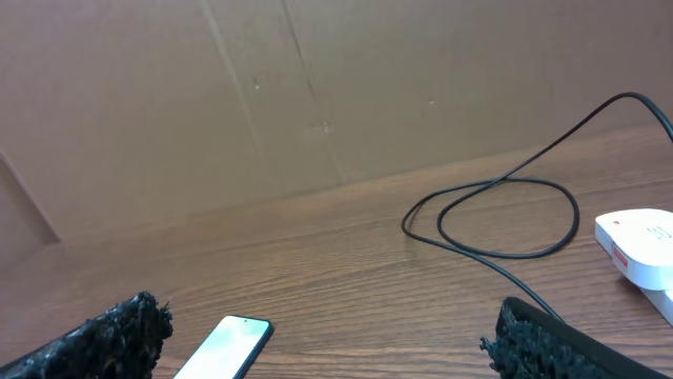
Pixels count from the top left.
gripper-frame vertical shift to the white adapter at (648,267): down: 8cm
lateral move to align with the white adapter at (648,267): right: 23cm
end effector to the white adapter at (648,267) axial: 13cm
